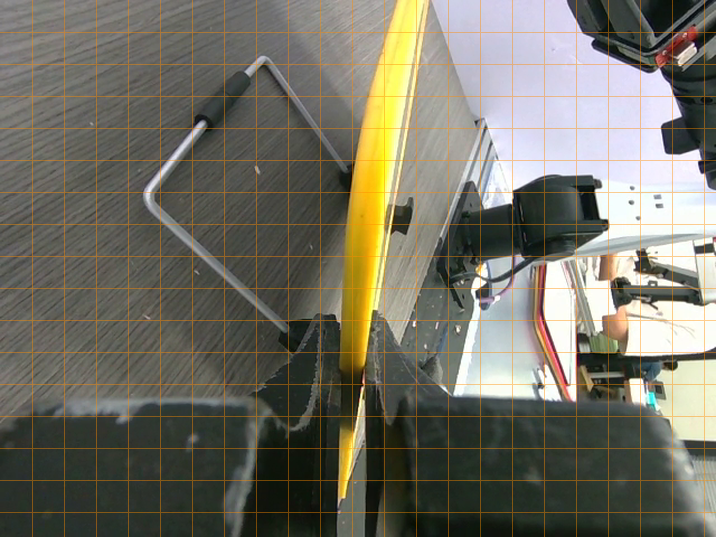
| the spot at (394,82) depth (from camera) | 0.078 metres |
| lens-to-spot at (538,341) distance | 0.818 metres |
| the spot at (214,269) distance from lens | 0.229 metres |
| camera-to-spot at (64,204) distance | 0.173 metres |
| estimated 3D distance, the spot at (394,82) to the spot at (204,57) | 0.214 metres |
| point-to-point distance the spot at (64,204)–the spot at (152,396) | 0.087 metres |
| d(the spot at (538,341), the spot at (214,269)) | 0.731 metres |
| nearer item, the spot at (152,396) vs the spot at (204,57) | The spot at (152,396) |
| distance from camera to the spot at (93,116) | 0.189 metres |
